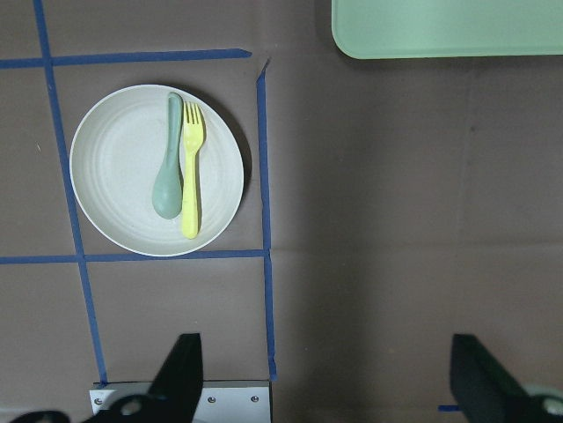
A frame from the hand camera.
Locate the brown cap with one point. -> Not in view.
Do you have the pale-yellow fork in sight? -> Yes.
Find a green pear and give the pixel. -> No green pear in this image.
